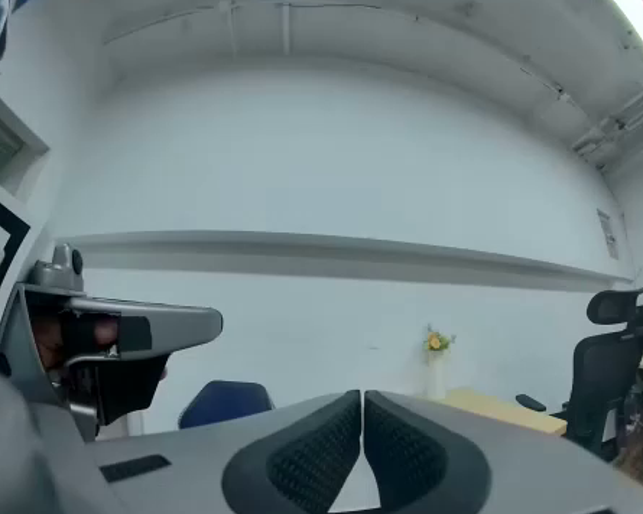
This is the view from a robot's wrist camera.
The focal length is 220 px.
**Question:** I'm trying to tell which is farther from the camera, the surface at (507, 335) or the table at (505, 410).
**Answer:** surface at (507, 335)

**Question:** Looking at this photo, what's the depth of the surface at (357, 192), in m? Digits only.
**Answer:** 1.083

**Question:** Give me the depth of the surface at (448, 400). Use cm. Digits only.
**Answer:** 77.8

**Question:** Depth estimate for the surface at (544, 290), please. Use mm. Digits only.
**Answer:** 1126

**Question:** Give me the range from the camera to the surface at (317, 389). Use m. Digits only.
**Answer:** 0.947

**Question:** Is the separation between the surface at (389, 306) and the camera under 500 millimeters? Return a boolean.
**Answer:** false

